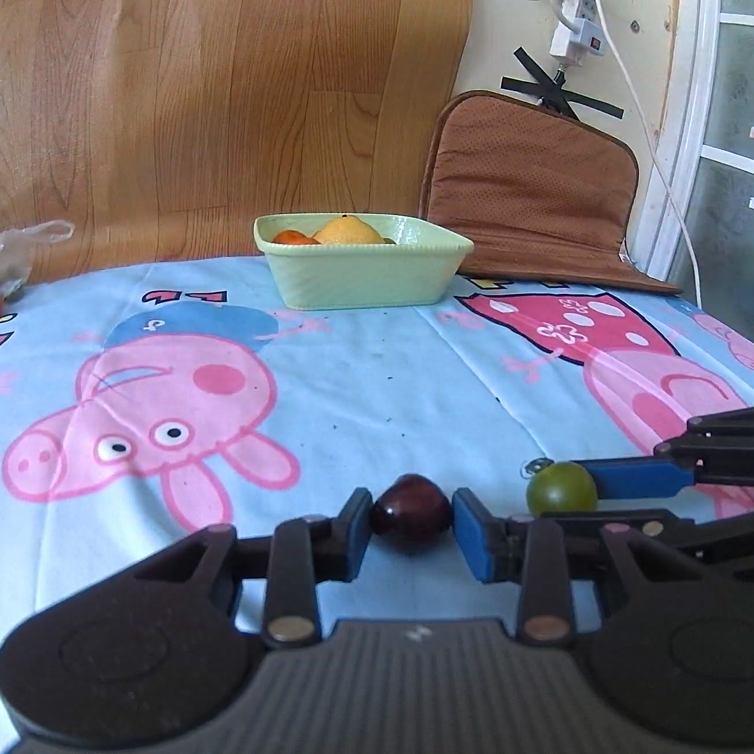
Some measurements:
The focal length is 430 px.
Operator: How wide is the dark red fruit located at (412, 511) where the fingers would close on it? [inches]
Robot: Maybe 0.9 inches.
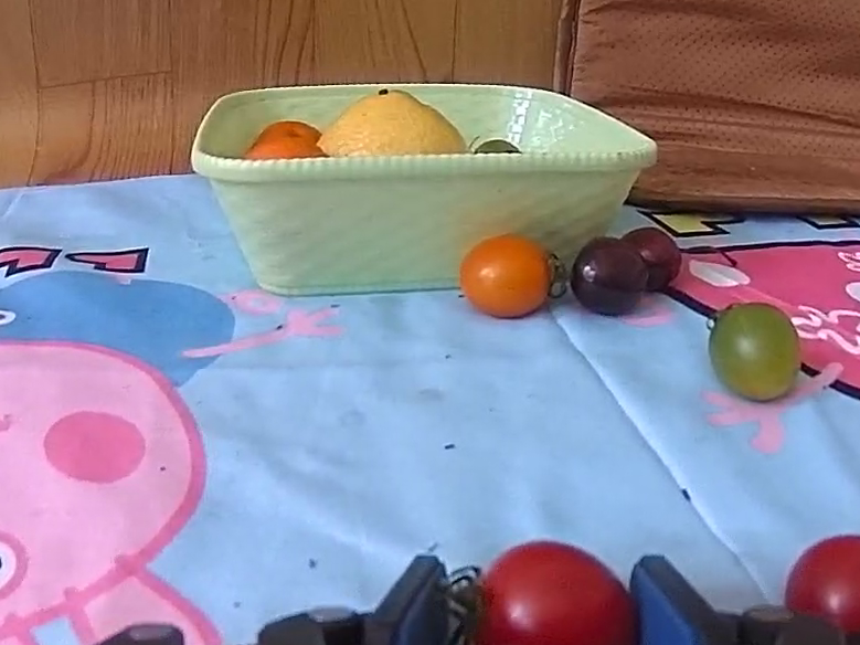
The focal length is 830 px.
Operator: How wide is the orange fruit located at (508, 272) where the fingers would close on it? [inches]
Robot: Maybe 1.2 inches.
